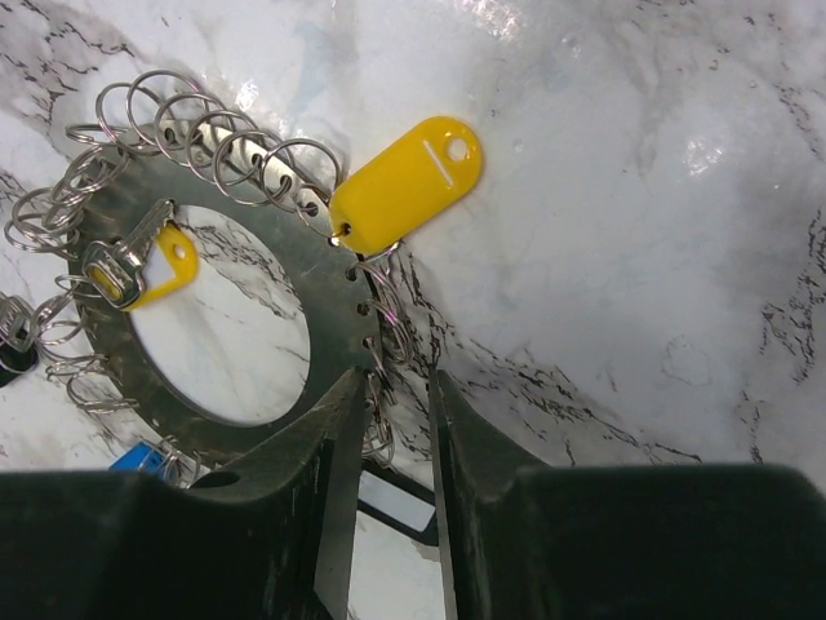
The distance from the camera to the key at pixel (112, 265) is 189 mm.
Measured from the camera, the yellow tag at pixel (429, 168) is 136 mm away.
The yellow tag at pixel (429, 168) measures 22 mm across.
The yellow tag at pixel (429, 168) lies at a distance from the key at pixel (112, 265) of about 131 mm.
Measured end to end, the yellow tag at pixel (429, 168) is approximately 48 mm.
